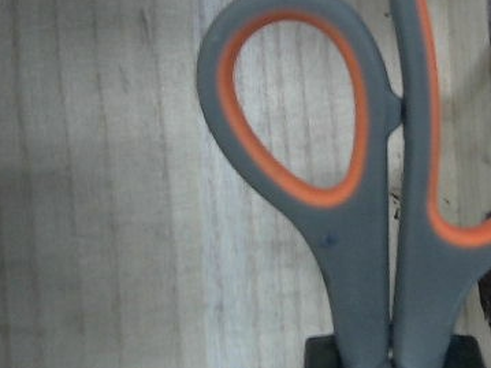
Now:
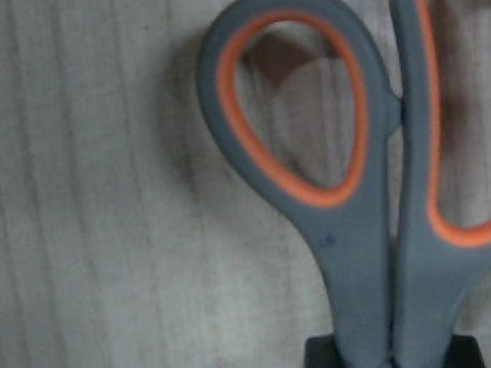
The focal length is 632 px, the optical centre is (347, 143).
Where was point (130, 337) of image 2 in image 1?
[47, 202]
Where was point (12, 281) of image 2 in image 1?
out of view
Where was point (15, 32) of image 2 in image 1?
out of view
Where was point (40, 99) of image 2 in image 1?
out of view
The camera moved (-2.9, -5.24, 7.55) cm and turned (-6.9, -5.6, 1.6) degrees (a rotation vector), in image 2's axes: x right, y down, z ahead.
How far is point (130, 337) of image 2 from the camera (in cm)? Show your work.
Same point in image 1: (47, 202)
Lens distortion: small
Without the rotation = (47, 202) rotated by (6.9, 5.6, -1.6) degrees = (121, 132)
Parallax in y = 132 − 337 = -205 px
Pixels from centre = 132 − 143 = -11 px
Depth = (focal length × move down − pixels from centre × move ahead) ÷ parallax = (632 × (-5.24) − (-11) × 7.55) ÷ (-205) = (-3311.68 − (-83.05)) ÷ (-205) = -3228.63 ÷ (-205) = 15.7 cm
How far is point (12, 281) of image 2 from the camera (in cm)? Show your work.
Same point in image 1: out of view, so can't triangulate
Depth ≈ 15.4 cm
